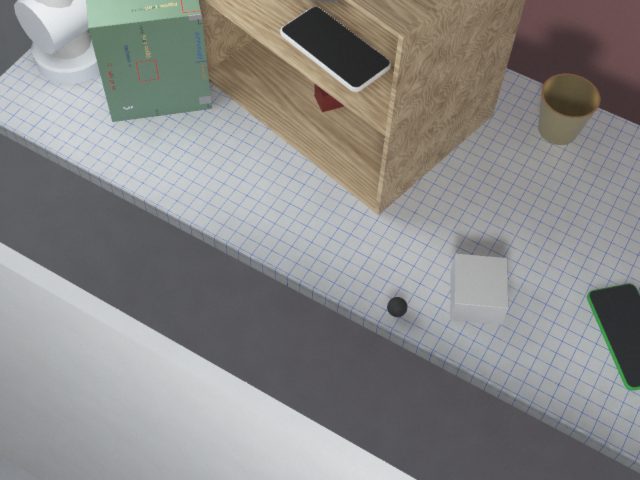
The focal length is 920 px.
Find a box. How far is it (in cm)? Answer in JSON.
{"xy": [479, 289], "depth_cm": 125.8}
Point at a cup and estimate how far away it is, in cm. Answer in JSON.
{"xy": [568, 102], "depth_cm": 146.7}
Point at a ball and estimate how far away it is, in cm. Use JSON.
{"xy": [397, 307], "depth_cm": 126.5}
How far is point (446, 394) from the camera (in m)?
2.21
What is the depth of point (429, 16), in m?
1.08
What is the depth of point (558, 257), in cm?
134.7
